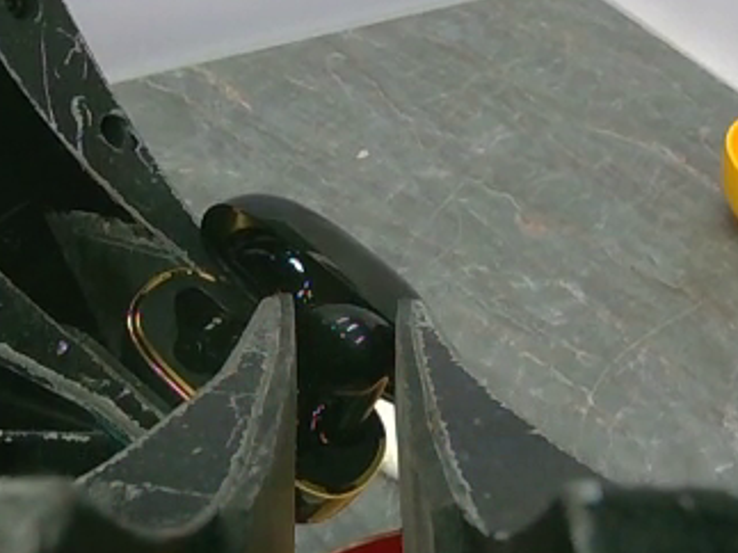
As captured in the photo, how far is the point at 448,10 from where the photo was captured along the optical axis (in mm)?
774

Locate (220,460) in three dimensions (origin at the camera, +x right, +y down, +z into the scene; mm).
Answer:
(-14, 17, 86)

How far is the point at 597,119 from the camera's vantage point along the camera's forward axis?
2.224 ft

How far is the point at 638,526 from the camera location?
34mm

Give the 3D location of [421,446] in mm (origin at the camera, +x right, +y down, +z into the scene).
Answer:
(5, 17, 92)

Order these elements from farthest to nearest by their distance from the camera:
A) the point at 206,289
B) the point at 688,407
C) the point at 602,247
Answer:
the point at 602,247 > the point at 688,407 > the point at 206,289

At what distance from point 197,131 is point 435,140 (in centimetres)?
16.9

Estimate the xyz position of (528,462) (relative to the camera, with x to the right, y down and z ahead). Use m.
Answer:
(0.015, 0.017, 0.084)

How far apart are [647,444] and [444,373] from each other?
394 millimetres

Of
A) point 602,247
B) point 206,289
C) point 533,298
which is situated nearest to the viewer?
point 206,289

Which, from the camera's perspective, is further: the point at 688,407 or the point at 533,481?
the point at 688,407

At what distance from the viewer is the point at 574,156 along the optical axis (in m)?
0.64

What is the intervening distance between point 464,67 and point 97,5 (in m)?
0.30

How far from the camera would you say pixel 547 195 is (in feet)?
1.99

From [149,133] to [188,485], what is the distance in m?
0.56

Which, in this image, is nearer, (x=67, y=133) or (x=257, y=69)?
(x=67, y=133)

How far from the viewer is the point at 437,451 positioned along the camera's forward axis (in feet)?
0.29

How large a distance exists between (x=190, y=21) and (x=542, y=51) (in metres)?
0.30

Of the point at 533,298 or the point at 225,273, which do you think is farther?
the point at 533,298

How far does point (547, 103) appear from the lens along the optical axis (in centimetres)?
68.6

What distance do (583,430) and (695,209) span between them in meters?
0.22

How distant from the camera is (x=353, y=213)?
576mm

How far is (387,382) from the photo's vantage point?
0.494 ft
